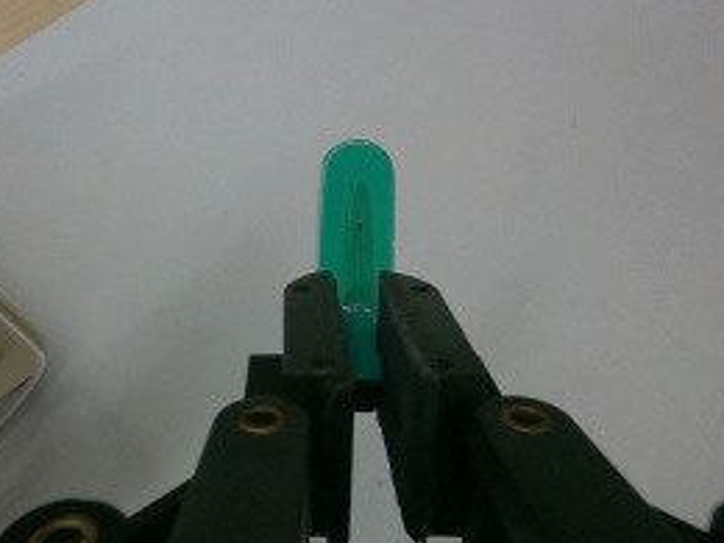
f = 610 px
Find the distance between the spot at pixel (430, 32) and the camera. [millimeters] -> 293 millimeters
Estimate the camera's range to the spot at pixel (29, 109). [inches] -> 11 inches
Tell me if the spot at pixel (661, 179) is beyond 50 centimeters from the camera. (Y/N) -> N
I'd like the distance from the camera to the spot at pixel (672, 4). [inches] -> 12 inches
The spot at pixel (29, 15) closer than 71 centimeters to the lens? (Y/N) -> Y
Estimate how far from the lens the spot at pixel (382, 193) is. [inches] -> 5 inches
